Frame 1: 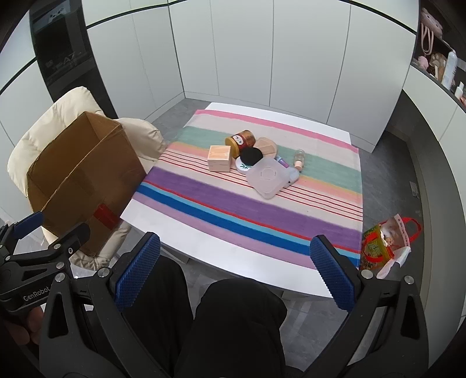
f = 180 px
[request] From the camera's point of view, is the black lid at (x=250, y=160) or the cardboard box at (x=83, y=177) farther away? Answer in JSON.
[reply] {"result": "black lid"}
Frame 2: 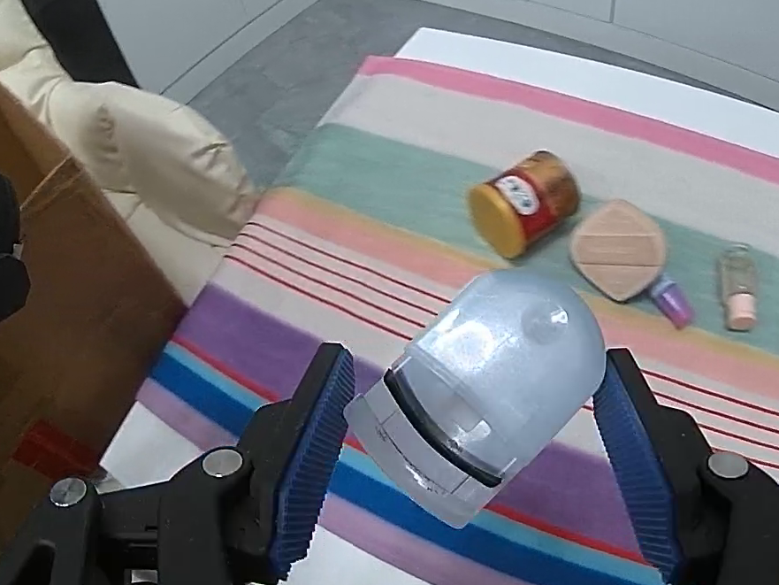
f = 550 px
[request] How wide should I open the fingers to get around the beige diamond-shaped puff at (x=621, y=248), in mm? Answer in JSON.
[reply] {"result_mm": 64}
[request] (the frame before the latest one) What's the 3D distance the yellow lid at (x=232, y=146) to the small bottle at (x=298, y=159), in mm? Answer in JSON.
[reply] {"result_mm": 174}
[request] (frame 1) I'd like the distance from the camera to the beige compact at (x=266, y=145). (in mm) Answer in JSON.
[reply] {"result_mm": 434}
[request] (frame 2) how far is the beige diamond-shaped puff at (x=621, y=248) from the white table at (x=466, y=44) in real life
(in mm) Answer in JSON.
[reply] {"result_mm": 319}
